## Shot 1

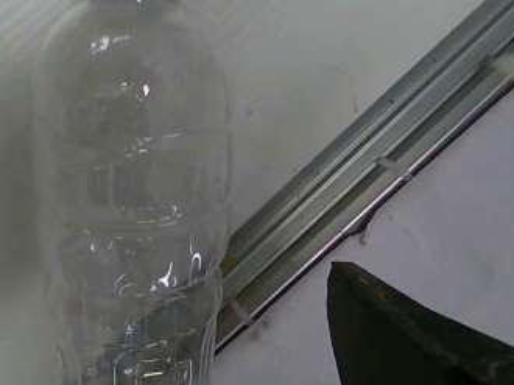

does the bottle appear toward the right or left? Left
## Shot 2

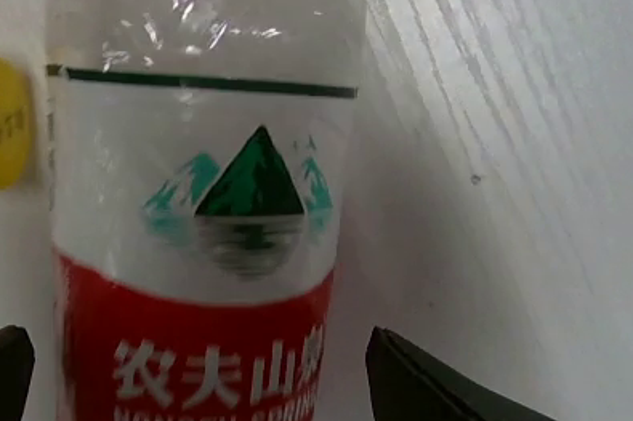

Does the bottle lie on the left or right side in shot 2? Left
